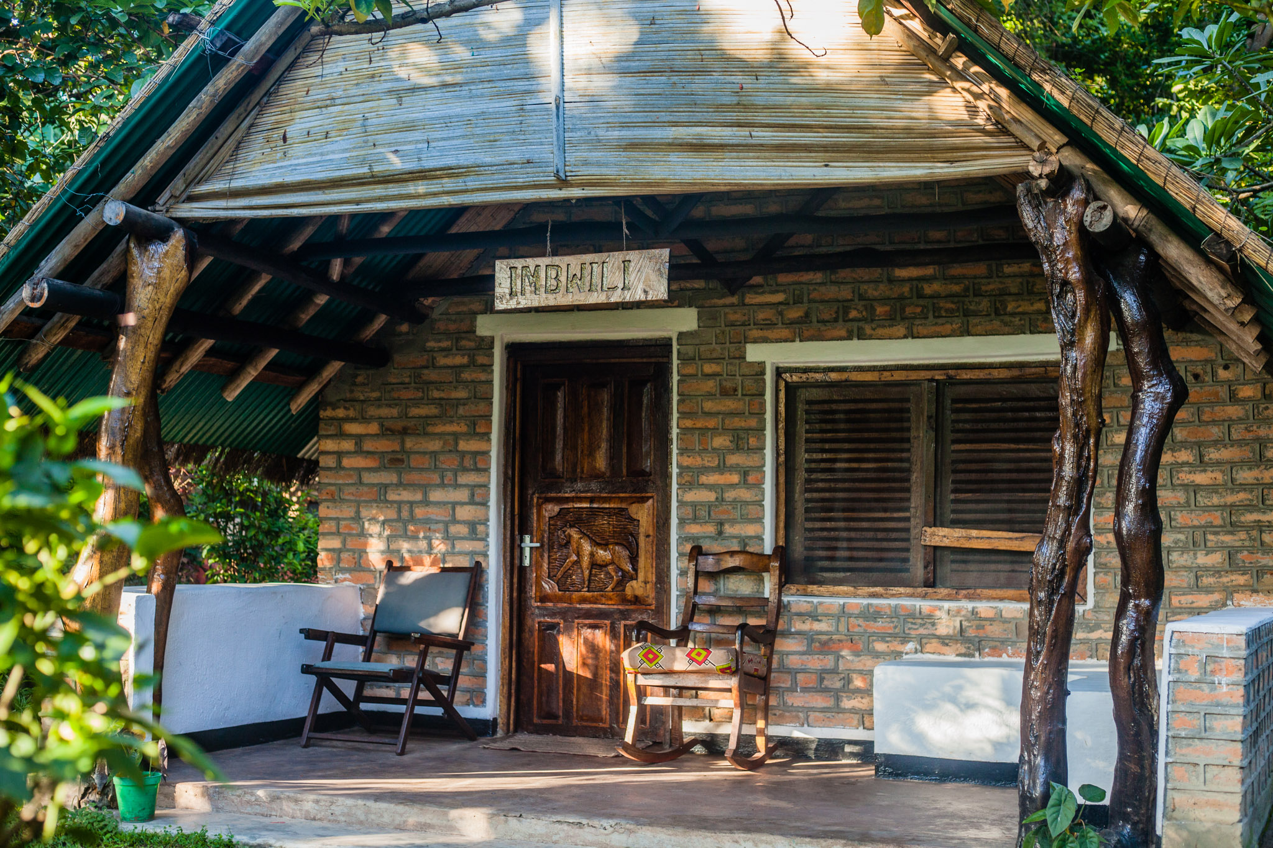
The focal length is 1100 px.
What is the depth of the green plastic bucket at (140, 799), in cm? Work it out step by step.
Endpoints: (143, 771), (143, 821)
Actual size: about 19.5 cm
Size in the image = 821 - 771 = 50 px
Distance = focal length * actual size / size in the image = 1100 * 19.5 / 50 = 429.0 cm
